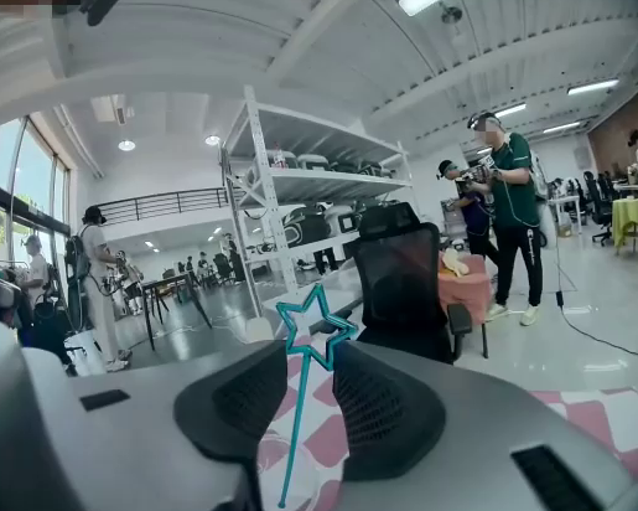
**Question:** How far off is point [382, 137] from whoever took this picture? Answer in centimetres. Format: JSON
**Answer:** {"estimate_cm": 372.6}

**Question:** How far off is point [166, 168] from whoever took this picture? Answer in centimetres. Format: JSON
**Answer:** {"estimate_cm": 502.5}

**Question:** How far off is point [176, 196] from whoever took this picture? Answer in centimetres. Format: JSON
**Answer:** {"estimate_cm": 559.0}

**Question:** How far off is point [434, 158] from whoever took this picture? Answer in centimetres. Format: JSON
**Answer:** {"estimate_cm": 477.5}

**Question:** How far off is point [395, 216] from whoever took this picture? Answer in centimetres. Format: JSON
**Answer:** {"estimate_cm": 105.8}

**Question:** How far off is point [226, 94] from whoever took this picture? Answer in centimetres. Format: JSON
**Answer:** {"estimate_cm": 142.2}

